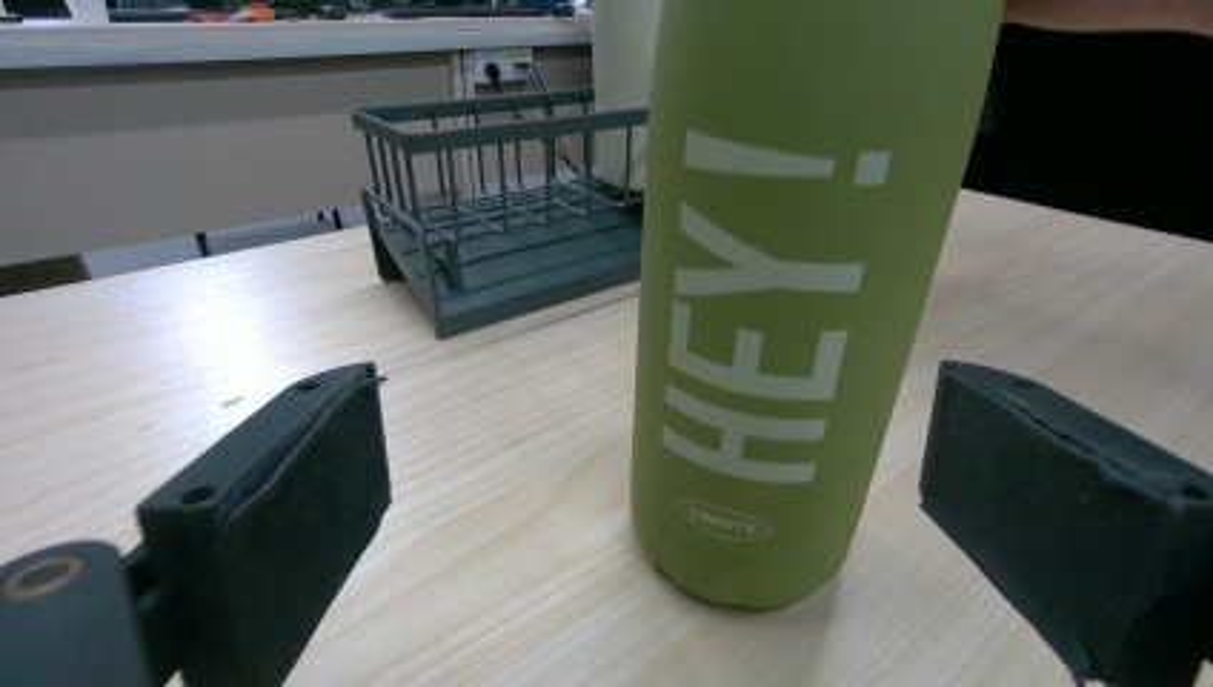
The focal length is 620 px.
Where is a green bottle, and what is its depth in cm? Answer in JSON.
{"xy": [819, 93], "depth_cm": 10.7}
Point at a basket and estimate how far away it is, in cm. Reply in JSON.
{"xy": [493, 264], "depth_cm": 35.4}
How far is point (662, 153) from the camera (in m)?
0.13
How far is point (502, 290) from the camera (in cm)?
34.1
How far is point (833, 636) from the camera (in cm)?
17.3
